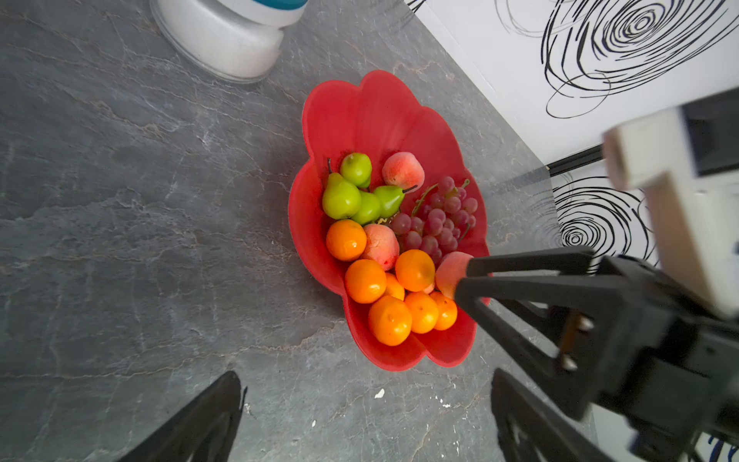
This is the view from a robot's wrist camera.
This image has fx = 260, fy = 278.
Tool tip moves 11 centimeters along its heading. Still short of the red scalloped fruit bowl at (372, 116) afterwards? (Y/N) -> Y
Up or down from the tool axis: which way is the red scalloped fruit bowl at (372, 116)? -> up
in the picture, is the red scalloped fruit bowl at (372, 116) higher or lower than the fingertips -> higher
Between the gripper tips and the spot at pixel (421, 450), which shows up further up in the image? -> the gripper tips
